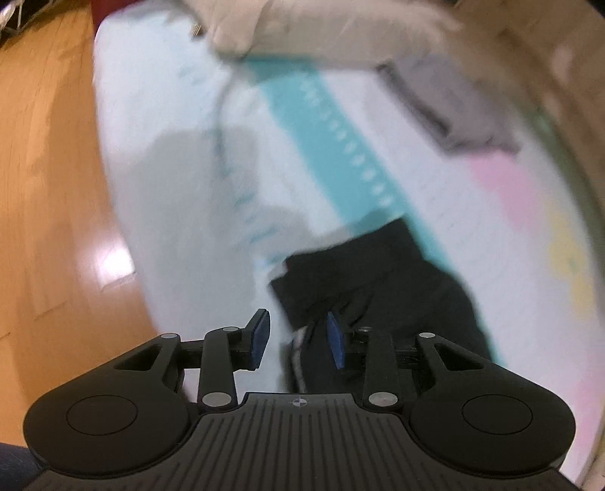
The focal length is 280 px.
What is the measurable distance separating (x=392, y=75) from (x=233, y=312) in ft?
1.396

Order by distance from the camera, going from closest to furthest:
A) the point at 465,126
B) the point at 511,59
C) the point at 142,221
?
the point at 142,221 → the point at 465,126 → the point at 511,59

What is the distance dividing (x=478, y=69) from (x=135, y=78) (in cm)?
81.5

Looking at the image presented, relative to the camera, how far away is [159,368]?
71 mm

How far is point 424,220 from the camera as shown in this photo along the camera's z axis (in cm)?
29.9

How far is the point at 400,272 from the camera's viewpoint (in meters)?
0.216

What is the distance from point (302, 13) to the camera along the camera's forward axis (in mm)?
267

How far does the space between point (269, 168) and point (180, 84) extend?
157 mm

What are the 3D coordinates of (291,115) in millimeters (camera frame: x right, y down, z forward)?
(-15, -153, 287)

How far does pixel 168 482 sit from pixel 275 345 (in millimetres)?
167

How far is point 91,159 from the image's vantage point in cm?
59.9

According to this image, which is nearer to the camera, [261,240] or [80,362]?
[261,240]

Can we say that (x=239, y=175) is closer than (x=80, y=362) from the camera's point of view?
Yes

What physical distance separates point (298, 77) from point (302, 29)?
7.2 centimetres

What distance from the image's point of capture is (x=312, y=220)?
246 mm

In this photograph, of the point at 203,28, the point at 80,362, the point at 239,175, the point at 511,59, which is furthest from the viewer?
the point at 511,59

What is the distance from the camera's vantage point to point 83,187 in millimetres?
570

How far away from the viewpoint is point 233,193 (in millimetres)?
232

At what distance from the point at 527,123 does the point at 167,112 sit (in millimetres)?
1002

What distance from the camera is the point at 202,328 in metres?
0.190

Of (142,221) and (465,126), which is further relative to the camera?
(465,126)

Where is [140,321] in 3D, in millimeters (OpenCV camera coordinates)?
(-361, 146, 540)

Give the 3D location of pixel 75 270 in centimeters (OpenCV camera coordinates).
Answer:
(-54.4, 3.6, 51.2)
